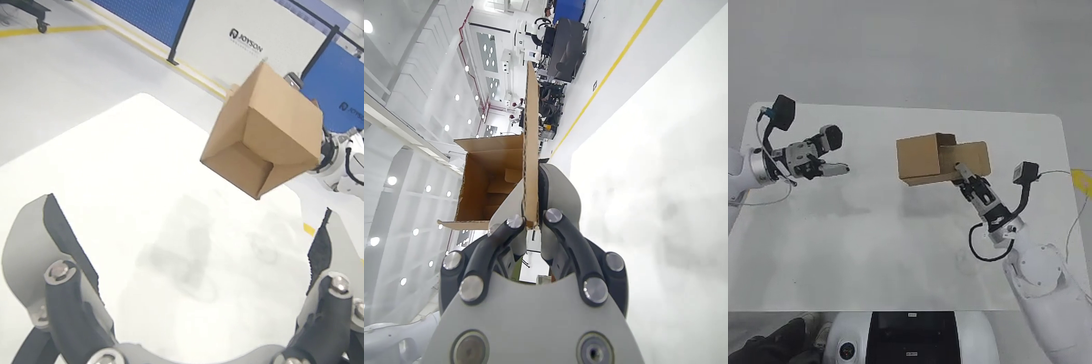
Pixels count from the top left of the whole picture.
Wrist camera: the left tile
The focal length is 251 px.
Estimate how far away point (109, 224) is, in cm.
39.1
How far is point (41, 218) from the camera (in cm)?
9.0
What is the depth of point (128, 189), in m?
0.462
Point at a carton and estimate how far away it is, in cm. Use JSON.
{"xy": [265, 133], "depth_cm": 20.9}
